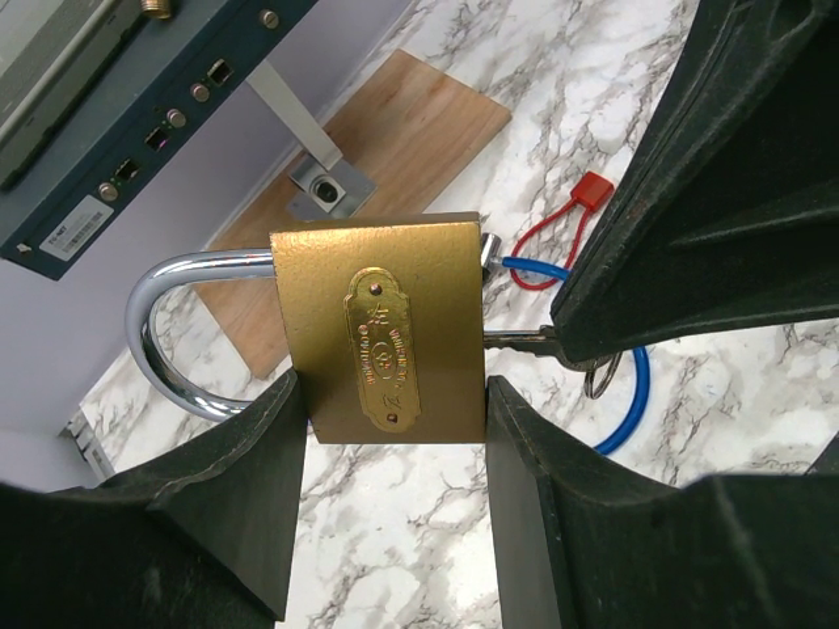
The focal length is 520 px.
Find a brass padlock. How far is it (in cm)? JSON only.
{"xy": [380, 295], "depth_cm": 12.3}
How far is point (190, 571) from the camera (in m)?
0.07
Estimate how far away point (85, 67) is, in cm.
35.2
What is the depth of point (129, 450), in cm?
67.3
